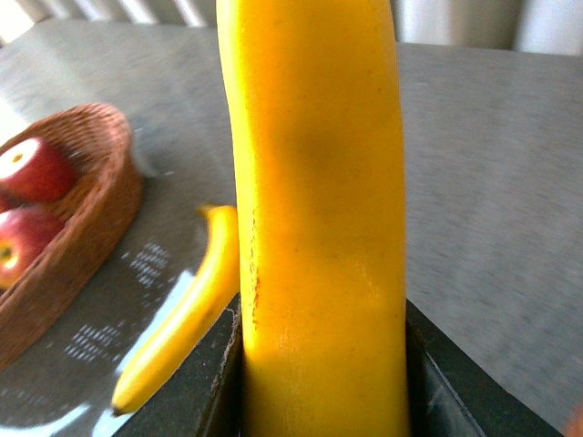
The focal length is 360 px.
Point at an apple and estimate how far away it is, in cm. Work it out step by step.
Pixel: (37, 173)
Edges: (14, 195), (57, 148)
Span in pixels = √((57 − 14)² + (195 − 148)²) = 64 px
Real span ≈ 7.1 cm
Distance from the camera = focal length × real span ÷ span in pixels = 360 × 7.1 ÷ 64 = 39.9 cm
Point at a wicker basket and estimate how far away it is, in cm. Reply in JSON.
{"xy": [92, 132], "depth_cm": 44.5}
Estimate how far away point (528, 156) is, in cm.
32.6
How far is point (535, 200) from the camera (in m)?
0.298
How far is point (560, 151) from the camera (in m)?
0.320
